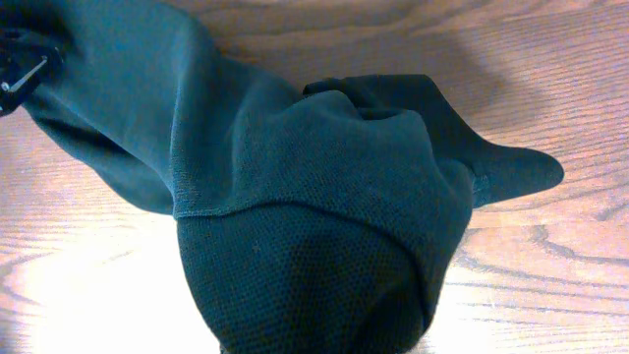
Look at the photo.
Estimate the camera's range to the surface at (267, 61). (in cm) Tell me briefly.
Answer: Looks like 30.6 cm.
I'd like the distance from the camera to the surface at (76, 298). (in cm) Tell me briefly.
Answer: Approximately 38.2 cm.
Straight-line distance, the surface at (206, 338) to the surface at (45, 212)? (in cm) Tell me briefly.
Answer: About 24.1 cm apart.
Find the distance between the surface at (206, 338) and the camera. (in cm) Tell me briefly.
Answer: Approximately 36.0 cm.
